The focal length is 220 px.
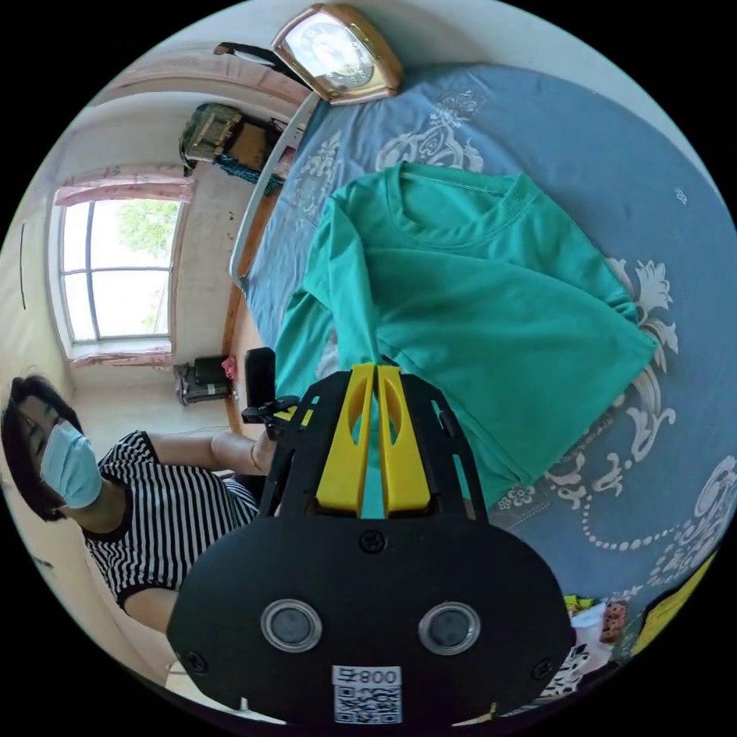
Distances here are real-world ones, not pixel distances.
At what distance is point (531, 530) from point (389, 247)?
487mm

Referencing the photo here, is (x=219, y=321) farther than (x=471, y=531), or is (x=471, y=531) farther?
(x=219, y=321)

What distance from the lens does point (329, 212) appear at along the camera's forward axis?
0.42 metres

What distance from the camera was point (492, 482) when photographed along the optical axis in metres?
0.23

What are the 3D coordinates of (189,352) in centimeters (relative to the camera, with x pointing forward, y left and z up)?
(317.0, 325.7, 30.4)

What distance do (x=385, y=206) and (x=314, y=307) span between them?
0.890 feet

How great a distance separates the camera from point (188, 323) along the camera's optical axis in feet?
9.30

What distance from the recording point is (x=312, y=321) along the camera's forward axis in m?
0.50

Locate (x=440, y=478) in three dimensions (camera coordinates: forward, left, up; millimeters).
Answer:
(63, -23, -36)

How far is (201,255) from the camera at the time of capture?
7.584 feet

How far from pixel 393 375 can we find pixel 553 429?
21.9cm

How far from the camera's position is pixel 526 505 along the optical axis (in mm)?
208

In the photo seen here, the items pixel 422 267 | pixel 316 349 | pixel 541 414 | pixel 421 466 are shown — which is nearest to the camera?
pixel 421 466

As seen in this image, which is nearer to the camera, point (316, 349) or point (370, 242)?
point (370, 242)

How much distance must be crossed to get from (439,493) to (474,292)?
0.26 m

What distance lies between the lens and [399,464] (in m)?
0.07

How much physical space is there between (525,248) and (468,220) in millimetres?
94

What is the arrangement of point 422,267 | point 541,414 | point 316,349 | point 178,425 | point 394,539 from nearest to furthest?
point 394,539, point 541,414, point 422,267, point 316,349, point 178,425

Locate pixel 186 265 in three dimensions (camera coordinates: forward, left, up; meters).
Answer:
(2.253, 2.597, 1.470)

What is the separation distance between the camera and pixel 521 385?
21.4cm

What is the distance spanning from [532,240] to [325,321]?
408 millimetres

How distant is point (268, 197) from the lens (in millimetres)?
2206
